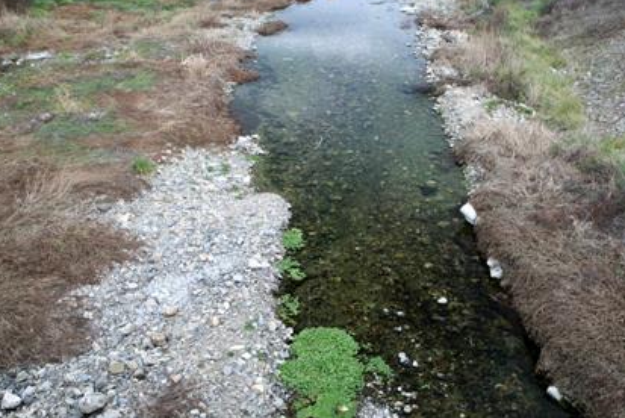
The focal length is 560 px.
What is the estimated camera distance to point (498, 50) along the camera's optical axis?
794 inches

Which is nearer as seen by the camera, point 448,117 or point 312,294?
point 312,294

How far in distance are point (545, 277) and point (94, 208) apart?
8.88 m

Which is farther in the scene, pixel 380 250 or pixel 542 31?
pixel 542 31

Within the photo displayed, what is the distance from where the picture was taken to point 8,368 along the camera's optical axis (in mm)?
8146

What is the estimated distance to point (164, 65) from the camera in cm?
2007

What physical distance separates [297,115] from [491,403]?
1165 centimetres

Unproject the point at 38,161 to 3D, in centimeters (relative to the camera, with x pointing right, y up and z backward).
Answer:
(-599, 105, -1315)

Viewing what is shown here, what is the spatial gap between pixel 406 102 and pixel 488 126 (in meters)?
4.13

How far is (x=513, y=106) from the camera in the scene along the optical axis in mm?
16629

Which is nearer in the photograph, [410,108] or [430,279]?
[430,279]

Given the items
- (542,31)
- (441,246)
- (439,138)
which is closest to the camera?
(441,246)

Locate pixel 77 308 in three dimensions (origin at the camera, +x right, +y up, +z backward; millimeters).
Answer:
(-3662, -1571, -9300)

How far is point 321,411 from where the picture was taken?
772cm

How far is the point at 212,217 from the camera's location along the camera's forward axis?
1187cm

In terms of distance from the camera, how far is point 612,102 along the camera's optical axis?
50.2 ft

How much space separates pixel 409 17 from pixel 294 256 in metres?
20.9

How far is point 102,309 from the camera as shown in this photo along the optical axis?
9.33 metres

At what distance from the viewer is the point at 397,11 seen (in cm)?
2956

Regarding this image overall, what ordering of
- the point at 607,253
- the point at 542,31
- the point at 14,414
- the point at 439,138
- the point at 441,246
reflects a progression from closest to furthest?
the point at 14,414, the point at 607,253, the point at 441,246, the point at 439,138, the point at 542,31

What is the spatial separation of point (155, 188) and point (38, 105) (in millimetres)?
5992

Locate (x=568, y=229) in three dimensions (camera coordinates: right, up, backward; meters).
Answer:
(5.06, -0.40, -10.45)

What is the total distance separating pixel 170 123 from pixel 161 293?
7268 mm
